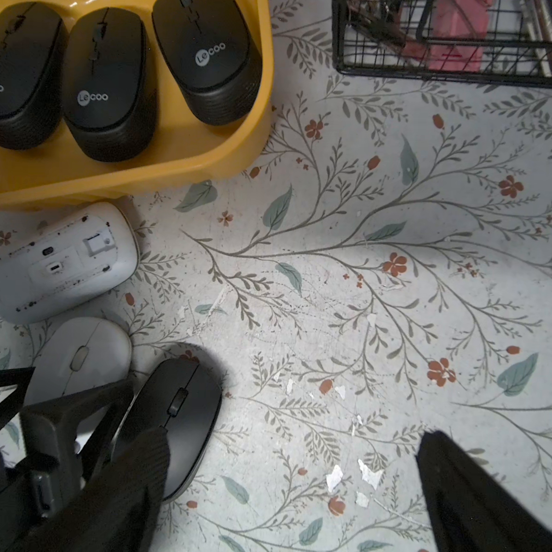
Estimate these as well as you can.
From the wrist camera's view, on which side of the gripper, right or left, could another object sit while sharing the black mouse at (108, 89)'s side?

left

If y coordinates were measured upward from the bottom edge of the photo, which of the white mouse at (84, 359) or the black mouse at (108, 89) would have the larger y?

the black mouse

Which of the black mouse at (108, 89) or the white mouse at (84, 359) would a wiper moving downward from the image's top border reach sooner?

the black mouse

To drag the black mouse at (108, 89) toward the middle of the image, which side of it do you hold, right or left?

right

